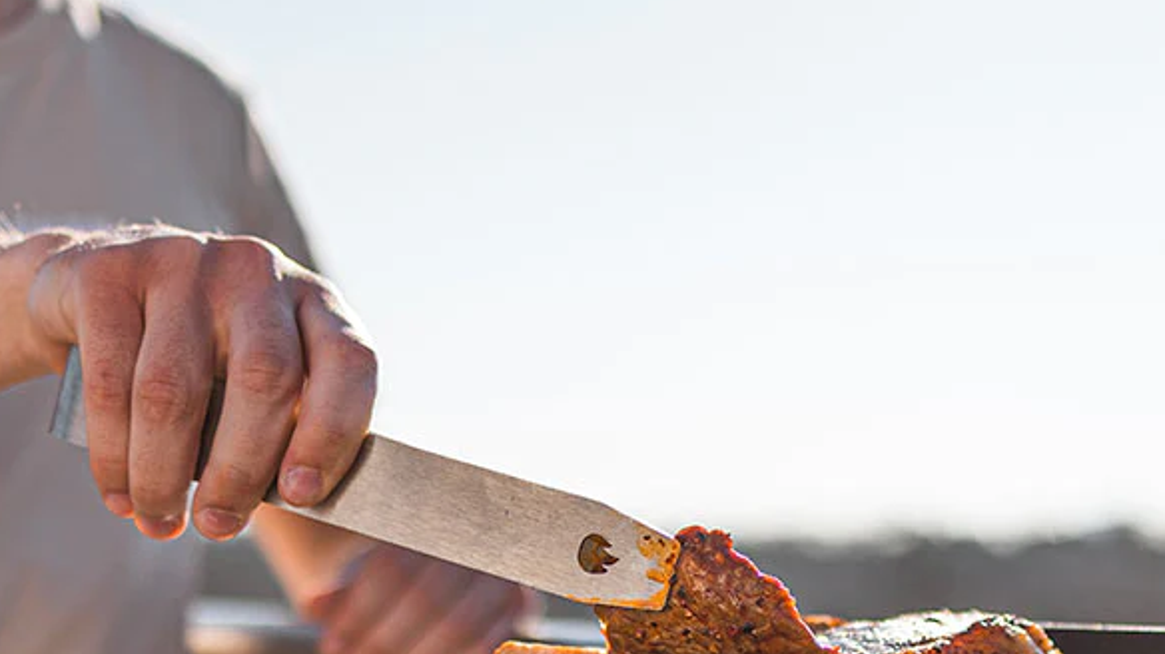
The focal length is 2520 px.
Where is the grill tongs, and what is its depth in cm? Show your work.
Location: (463, 517)
Endpoints: (56, 403), (667, 577)
Size in the image = √((667 − 56)² + (577 − 403)²) = 635 px
Real size ≈ 24.2 cm
Depth = focal length × real size ÷ size in the image = 2520 × 24.2 ÷ 635 = 96.0 cm
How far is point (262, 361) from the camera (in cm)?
94.9
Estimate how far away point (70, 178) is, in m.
1.49
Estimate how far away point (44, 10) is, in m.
1.50
